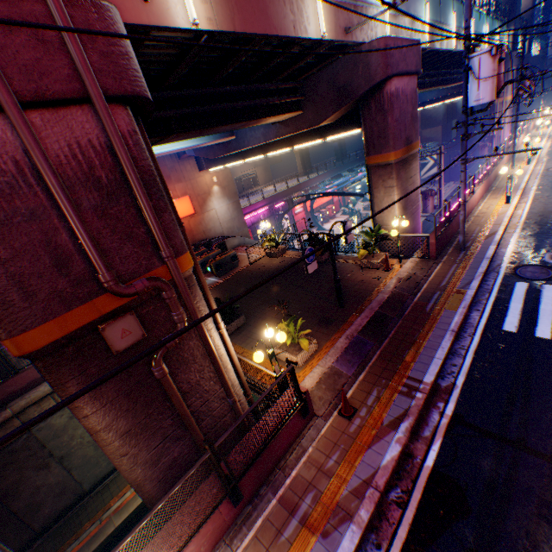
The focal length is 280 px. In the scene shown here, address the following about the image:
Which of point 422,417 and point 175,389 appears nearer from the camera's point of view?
point 175,389

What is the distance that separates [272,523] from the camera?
5531 mm

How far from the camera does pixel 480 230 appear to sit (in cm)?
1466

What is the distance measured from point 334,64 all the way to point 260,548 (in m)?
15.8

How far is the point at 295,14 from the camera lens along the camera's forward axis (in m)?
8.10

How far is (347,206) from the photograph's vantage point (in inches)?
1560

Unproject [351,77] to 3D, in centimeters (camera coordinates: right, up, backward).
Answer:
(315, 830, -1152)

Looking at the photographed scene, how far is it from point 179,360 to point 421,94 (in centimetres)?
4460

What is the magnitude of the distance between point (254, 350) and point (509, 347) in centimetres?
796

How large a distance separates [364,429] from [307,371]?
92.5 inches

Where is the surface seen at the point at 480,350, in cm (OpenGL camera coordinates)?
(608, -221, -819)

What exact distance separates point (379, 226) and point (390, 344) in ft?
20.7

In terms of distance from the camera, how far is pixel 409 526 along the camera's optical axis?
513cm

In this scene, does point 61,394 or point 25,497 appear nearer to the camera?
point 61,394

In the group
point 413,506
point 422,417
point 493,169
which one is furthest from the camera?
point 493,169

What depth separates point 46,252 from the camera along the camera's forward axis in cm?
416

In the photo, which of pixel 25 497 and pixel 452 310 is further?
pixel 25 497

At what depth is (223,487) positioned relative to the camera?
5359 millimetres

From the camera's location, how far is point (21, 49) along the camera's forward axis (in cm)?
367

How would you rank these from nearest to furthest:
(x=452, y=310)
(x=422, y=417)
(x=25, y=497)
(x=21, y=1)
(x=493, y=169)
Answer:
(x=21, y=1) < (x=422, y=417) < (x=452, y=310) < (x=25, y=497) < (x=493, y=169)

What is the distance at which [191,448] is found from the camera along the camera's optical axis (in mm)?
6523

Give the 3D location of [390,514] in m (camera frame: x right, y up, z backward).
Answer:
(2.21, -4.62, -5.34)

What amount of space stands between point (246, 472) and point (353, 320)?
640 centimetres
